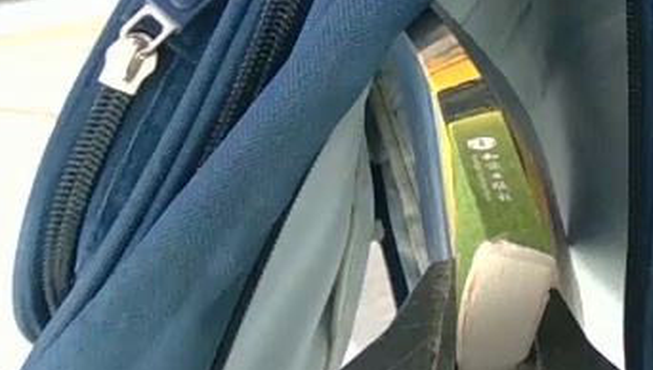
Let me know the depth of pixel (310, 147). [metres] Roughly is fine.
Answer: 0.17 metres, roughly.
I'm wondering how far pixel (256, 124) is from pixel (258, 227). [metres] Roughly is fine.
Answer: Just about 0.02 metres.
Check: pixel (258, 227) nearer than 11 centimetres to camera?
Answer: Nope
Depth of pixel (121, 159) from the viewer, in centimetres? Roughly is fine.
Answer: Roughly 20 centimetres from the viewpoint.
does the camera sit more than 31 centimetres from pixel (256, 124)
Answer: Nope
